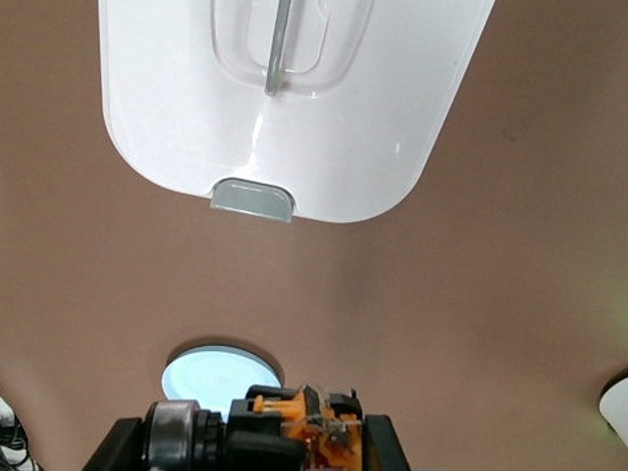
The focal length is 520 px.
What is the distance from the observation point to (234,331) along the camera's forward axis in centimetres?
72.4

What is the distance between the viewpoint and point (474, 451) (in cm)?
89.1

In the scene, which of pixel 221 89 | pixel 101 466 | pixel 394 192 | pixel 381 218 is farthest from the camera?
pixel 381 218

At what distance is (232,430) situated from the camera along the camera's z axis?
0.483ft

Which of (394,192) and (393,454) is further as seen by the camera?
(394,192)

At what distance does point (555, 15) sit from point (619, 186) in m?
0.211

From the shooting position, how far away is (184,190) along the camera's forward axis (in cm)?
39.8

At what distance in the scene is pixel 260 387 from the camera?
17.4 cm

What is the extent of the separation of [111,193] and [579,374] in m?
0.693

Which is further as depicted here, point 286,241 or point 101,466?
point 286,241

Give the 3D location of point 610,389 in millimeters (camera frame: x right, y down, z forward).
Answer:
(435, 227, 769)

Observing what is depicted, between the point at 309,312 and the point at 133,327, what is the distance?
0.256 metres

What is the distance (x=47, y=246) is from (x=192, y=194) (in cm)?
34.3

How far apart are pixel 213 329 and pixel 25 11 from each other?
44.4 cm

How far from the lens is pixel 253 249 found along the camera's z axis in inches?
24.84

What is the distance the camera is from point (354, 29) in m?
0.327

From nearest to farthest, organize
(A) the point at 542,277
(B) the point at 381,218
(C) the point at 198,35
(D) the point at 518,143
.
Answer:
(C) the point at 198,35 → (D) the point at 518,143 → (B) the point at 381,218 → (A) the point at 542,277

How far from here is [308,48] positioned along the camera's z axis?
333 millimetres

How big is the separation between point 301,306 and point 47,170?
1.157 feet

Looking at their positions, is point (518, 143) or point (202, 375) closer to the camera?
point (518, 143)

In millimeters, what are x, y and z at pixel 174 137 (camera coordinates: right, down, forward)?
(-101, -71, 370)

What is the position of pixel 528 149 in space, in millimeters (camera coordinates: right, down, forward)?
(221, -88, 544)

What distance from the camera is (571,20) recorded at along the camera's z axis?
1.540 feet
